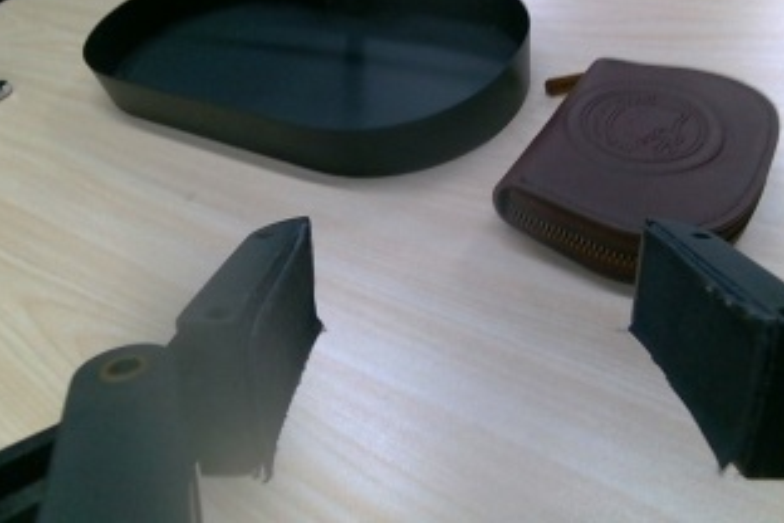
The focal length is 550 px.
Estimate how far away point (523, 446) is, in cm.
16.7
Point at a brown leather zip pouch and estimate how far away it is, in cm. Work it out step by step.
Location: (647, 157)
Opposite edges: (553, 113), (746, 221)
Size in the image = sqrt((746 - 553)**2 + (221 - 113)**2) = 221 px
True size ~ 8.5 cm
Depth = focal length * true size / size in the image = 550 * 8.5 / 221 = 21.2 cm
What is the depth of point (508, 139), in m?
0.264
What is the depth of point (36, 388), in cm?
20.7
